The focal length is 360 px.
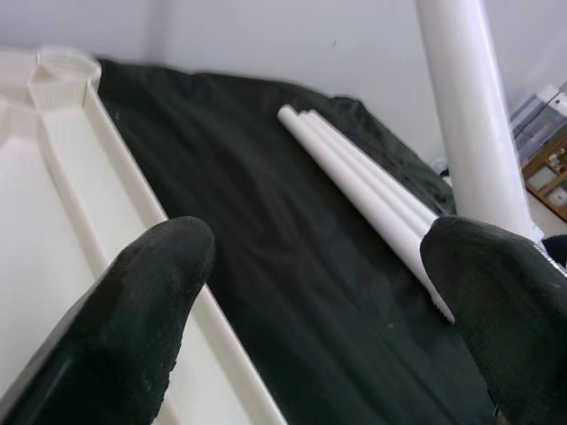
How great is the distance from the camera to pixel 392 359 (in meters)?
0.308

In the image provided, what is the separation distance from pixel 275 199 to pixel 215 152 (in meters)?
0.087

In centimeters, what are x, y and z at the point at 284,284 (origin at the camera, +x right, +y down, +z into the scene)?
(-0.4, 6.7, 31.0)

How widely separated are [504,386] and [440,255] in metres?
0.032

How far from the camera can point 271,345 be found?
0.261 meters

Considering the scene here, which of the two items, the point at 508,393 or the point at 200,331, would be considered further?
the point at 200,331

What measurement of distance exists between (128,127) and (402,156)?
523mm

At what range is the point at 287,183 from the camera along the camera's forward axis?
42.8 cm

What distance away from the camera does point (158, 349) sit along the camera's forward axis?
0.222ft

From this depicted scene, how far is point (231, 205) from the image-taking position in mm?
354

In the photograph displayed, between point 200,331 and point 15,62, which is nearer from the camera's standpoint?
point 200,331

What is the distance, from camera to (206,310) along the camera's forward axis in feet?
0.813

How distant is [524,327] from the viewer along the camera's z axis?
63 millimetres

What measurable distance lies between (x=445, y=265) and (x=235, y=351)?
0.599 feet

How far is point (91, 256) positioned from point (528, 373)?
26.1cm

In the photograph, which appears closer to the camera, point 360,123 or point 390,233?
point 390,233

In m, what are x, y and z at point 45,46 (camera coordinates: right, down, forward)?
(-0.245, -0.161, 0.354)

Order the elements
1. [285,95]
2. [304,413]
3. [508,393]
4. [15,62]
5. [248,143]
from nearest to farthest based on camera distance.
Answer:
[508,393]
[304,413]
[15,62]
[248,143]
[285,95]

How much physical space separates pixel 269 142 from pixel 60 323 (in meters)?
0.434

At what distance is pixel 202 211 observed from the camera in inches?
13.08

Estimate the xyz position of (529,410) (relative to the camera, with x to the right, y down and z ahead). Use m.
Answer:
(0.043, 0.037, 0.064)

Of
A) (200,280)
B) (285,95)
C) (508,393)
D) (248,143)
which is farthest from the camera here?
(285,95)

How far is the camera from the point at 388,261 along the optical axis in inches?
16.31
